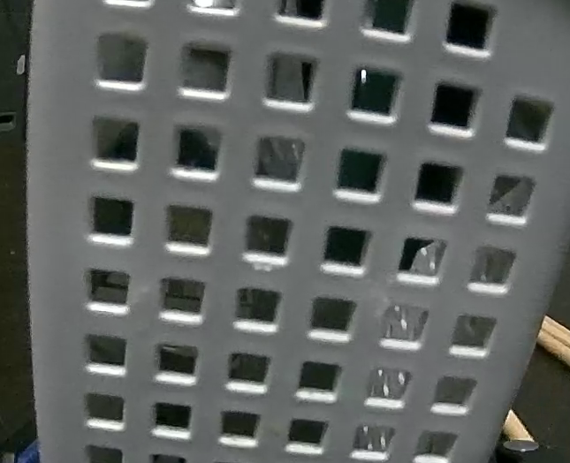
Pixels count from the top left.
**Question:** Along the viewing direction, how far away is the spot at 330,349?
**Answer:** 8.1 centimeters

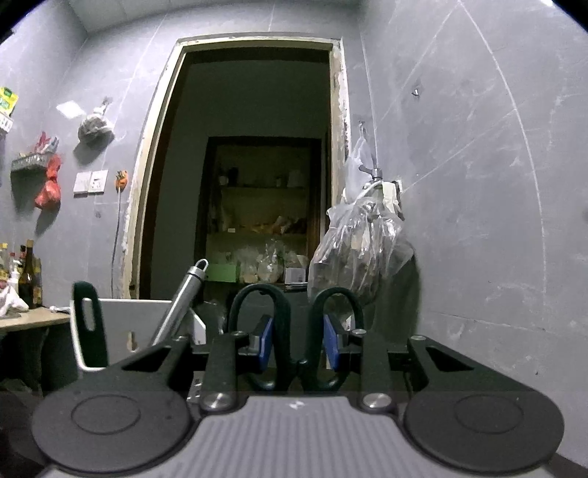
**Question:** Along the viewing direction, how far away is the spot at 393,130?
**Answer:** 69.8 centimeters

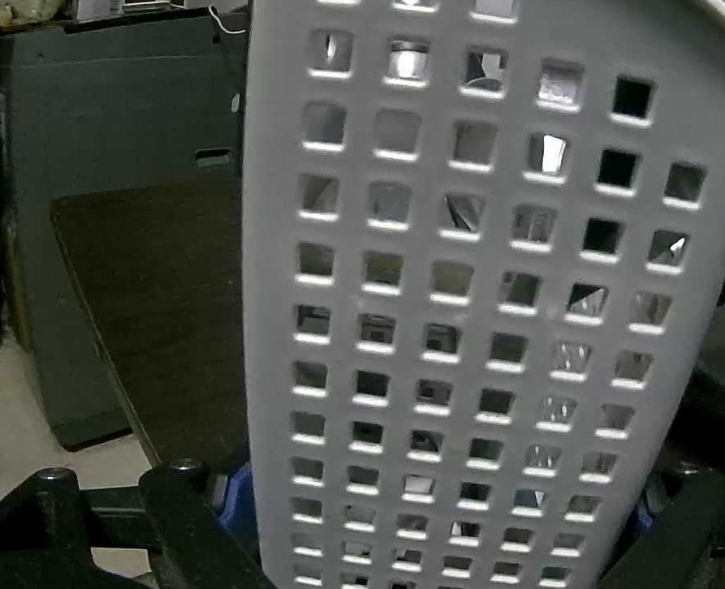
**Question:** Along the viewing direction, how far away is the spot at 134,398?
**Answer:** 21.7 centimeters

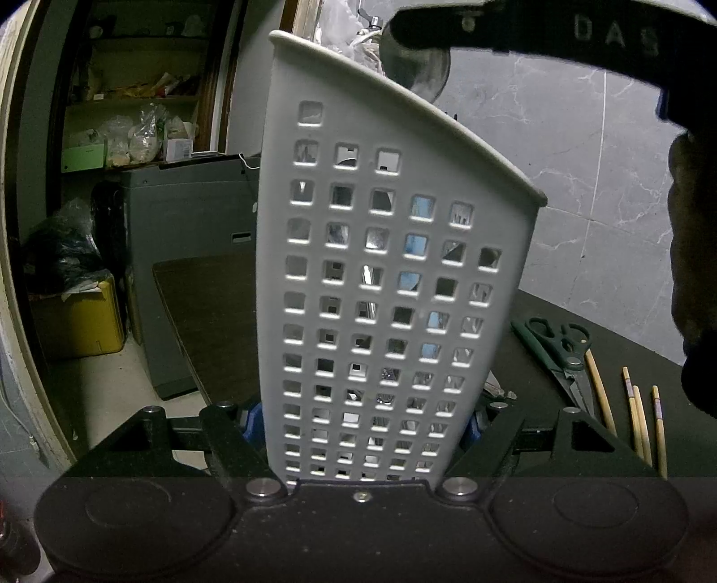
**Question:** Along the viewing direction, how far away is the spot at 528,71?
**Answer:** 39.5 centimeters

